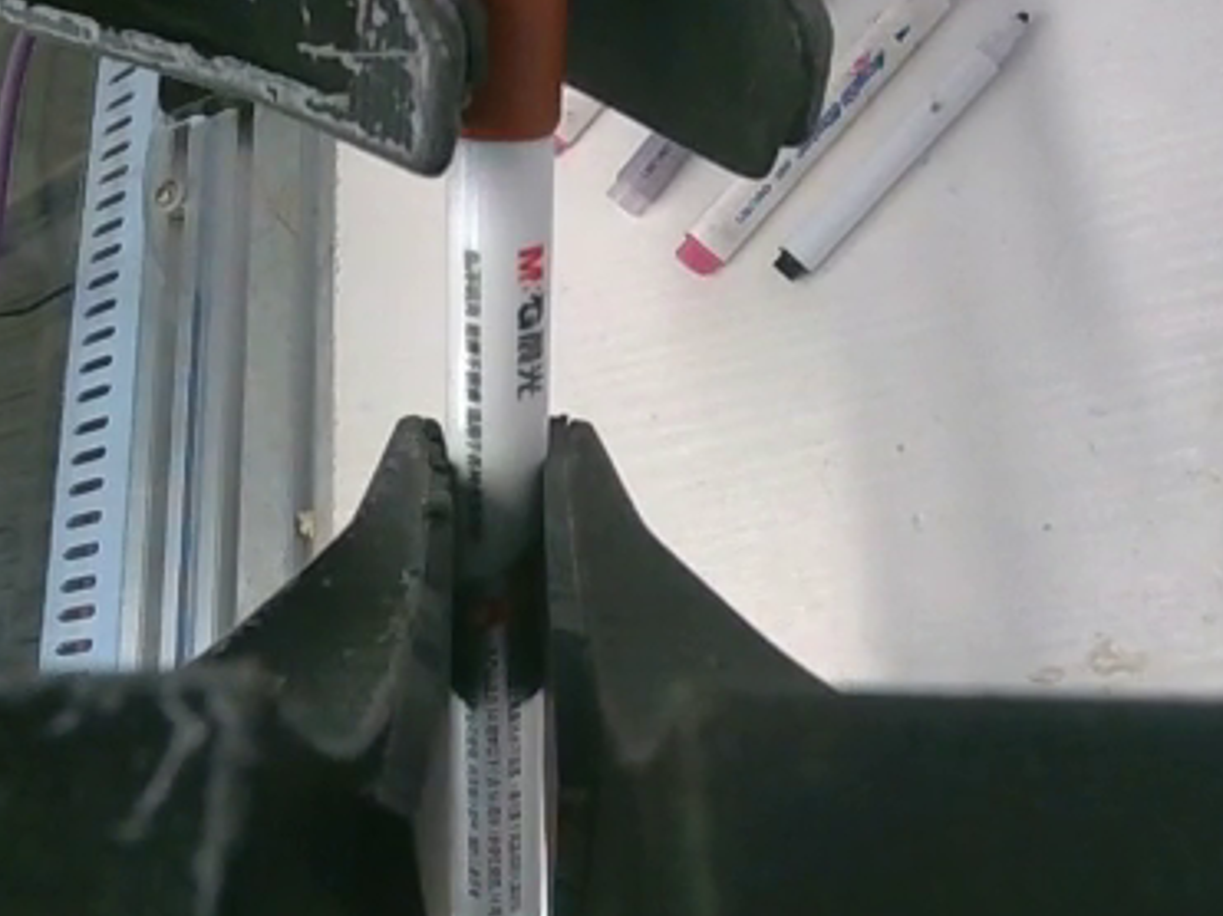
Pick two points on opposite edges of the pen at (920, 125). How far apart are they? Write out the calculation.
Real span ≈ 8.4 cm
Endpoints: (784, 272), (1024, 13)
Span in pixels = √((1024 − 784)² + (272 − 13)²) = 353 px
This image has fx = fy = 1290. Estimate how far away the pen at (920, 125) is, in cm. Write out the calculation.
Distance = focal length × real span ÷ span in pixels = 1290 × 8.4 ÷ 353 = 30.7 cm
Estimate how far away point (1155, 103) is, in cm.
28.8
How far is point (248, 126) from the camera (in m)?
0.46
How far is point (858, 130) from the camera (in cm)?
32.5
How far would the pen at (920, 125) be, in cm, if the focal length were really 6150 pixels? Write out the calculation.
Distance = focal length × real span ÷ span in pixels = 6150 × 8.4 ÷ 353 = 146.3 cm
